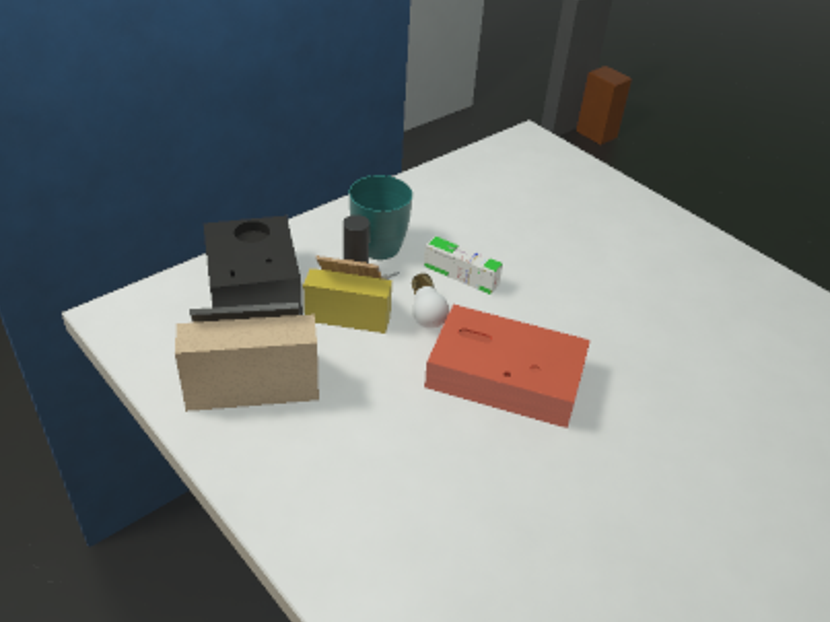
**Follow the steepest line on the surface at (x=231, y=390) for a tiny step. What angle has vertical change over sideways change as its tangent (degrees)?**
90

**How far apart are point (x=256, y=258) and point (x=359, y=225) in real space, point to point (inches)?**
5

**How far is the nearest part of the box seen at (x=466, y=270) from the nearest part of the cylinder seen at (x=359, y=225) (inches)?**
3

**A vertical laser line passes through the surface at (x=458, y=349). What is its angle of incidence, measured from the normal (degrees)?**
1

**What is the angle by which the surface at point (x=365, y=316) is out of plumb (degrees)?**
0

